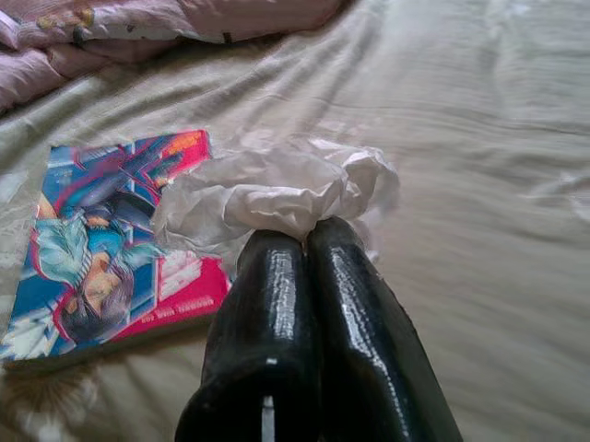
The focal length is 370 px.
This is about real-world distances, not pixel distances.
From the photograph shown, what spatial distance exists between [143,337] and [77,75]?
1.229 feet

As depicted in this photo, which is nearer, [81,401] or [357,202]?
[357,202]

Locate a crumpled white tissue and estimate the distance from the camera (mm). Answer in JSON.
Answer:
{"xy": [267, 192], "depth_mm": 87}

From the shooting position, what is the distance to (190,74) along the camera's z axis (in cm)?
45.7

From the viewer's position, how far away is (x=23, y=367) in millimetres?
234

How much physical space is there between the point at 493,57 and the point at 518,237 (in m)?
0.273

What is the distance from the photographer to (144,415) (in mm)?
220

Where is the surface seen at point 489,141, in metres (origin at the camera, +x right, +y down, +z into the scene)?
(0.182, -0.072, 0.345)

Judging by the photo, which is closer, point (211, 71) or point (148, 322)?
point (148, 322)

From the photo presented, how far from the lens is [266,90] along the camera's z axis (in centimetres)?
42.1

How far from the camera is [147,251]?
27.5 centimetres

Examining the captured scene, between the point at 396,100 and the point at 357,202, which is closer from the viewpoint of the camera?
the point at 357,202

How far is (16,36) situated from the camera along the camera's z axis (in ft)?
1.462

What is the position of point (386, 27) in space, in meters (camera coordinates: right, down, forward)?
(0.124, -0.258, 0.496)

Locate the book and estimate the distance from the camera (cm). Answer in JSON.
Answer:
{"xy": [102, 268], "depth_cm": 26.9}

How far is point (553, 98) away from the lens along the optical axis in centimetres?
37.9

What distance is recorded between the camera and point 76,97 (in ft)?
1.418

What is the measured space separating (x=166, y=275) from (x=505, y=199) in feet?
0.884

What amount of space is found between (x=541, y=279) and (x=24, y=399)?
346mm
